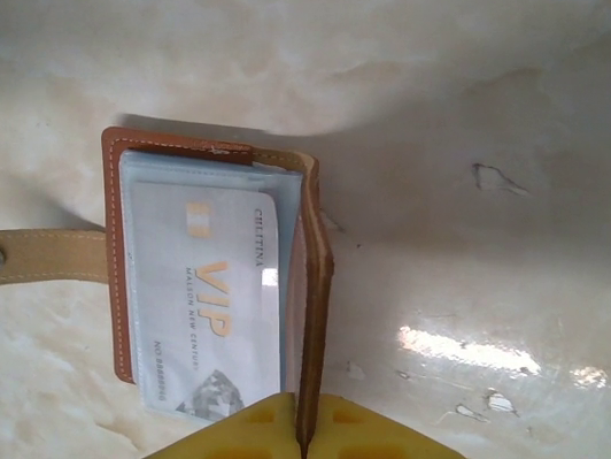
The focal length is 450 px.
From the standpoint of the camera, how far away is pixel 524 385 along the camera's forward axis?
14.1 centimetres

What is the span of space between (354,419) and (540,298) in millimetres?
85

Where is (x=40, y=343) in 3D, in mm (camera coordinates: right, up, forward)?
(-121, -52, 202)

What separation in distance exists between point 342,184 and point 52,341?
0.151m

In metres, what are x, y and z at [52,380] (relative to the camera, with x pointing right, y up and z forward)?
(-0.117, -0.070, 0.205)

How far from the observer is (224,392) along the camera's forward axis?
156 millimetres

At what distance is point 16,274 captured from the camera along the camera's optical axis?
0.551 ft

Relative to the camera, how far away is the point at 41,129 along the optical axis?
0.577ft

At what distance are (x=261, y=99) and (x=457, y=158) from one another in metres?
0.064

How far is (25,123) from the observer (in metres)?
0.178

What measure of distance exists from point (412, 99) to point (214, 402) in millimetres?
121

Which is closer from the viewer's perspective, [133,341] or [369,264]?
[369,264]

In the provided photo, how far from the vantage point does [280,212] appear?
0.438 feet

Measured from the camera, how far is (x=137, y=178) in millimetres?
148

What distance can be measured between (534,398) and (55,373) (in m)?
0.198

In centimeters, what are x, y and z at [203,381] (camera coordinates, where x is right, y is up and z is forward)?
(-3.6, -5.4, 15.9)

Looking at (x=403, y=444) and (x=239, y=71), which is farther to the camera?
(x=239, y=71)

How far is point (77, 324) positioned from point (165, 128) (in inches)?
3.82

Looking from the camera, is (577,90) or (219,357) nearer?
(577,90)

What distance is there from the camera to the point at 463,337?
14.3 centimetres

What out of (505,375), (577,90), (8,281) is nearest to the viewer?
(577,90)

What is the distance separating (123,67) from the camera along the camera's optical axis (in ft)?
0.524

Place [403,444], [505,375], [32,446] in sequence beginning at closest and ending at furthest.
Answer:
[403,444] → [505,375] → [32,446]
